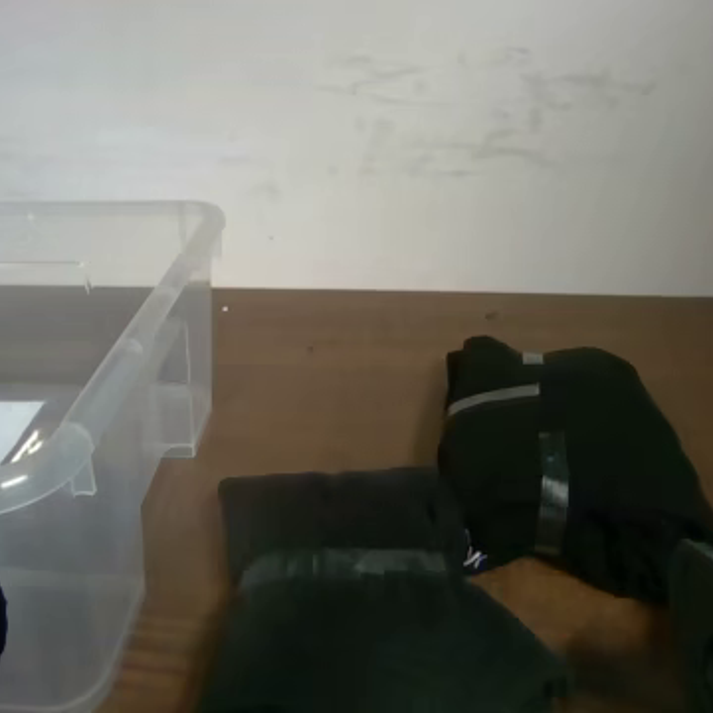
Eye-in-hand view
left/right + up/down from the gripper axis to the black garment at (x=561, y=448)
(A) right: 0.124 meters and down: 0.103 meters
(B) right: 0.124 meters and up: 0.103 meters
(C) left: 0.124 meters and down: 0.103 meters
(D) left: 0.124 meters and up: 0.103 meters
A
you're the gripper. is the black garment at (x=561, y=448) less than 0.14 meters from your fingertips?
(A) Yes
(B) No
B
